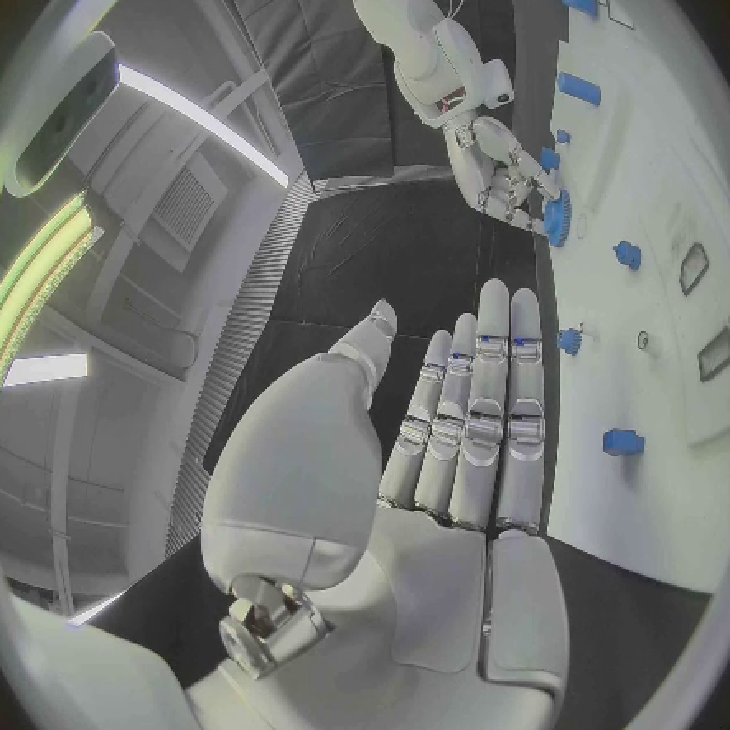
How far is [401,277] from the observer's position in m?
0.891

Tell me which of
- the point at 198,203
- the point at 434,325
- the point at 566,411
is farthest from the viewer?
the point at 198,203

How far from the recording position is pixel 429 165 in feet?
3.489

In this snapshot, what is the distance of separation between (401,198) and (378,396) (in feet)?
2.777

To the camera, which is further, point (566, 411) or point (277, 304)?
point (277, 304)

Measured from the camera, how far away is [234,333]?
138.1 centimetres

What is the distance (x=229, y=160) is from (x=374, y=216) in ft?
6.388

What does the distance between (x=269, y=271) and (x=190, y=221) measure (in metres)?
1.120

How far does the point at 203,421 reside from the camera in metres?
1.269

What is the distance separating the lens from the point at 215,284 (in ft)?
5.421

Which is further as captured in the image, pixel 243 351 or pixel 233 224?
pixel 233 224

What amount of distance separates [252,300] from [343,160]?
36.79 inches

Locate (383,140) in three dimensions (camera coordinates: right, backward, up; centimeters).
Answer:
(9.5, -99.6, 98.5)

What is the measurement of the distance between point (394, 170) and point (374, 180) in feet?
0.423

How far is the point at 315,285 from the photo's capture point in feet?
3.574

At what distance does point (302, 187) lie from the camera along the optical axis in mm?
1647

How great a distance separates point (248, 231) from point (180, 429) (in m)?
1.486

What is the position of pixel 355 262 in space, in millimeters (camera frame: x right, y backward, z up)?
(-48, -1022, 391)

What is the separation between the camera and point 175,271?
1.536 meters

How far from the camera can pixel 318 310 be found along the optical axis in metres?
1.026

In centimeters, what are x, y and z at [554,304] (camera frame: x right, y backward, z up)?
(25.5, -23.2, 7.0)

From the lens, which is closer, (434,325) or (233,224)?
(434,325)

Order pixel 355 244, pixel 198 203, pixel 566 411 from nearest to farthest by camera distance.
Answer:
1. pixel 566 411
2. pixel 355 244
3. pixel 198 203
